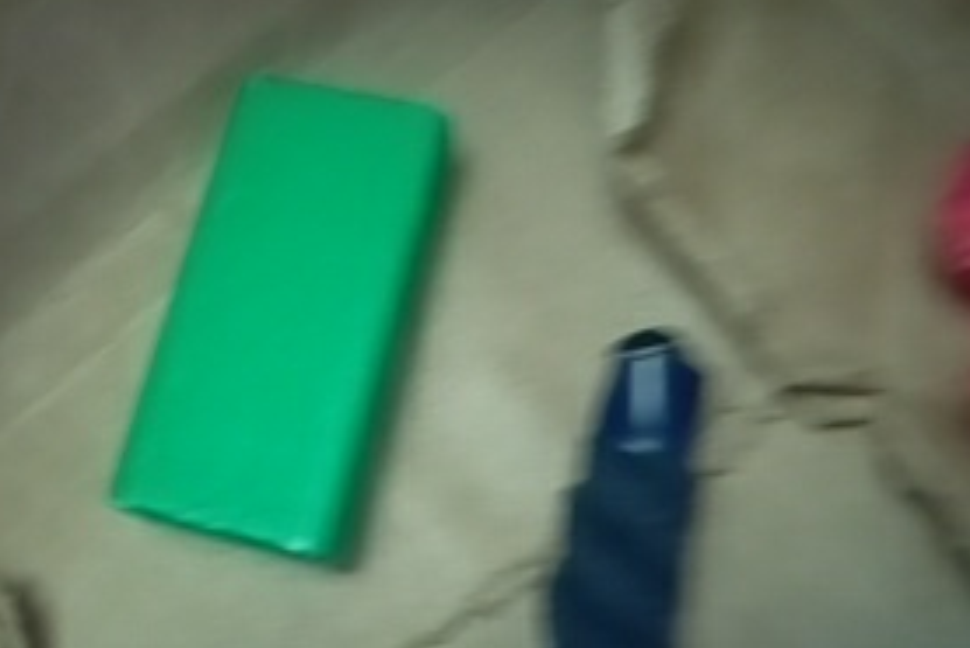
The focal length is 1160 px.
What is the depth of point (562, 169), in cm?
16.0
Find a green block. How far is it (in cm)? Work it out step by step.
Pixel: (306, 264)
Edge pixels: (228, 534), (342, 93)
Size in pixels = √((342 - 228)² + (534 - 93)²) = 455 px
Physical size ≈ 5.9 cm
Distance = focal length × physical size / size in pixels = 1160 × 5.9 / 455 = 15.0 cm
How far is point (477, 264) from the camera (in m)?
0.158
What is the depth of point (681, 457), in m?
0.140
